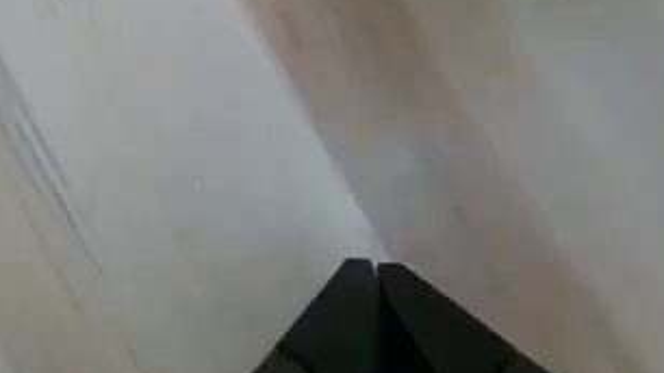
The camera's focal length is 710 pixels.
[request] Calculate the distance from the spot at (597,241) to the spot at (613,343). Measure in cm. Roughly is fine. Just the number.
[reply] 2
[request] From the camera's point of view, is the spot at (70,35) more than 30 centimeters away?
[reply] No.
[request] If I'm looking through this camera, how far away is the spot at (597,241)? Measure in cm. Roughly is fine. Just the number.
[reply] 14
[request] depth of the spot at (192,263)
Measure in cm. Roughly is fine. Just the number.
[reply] 13
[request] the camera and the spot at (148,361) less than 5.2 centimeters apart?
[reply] No.
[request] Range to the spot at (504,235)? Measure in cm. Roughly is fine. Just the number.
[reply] 13
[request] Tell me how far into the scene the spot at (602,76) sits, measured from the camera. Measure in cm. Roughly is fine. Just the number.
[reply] 14
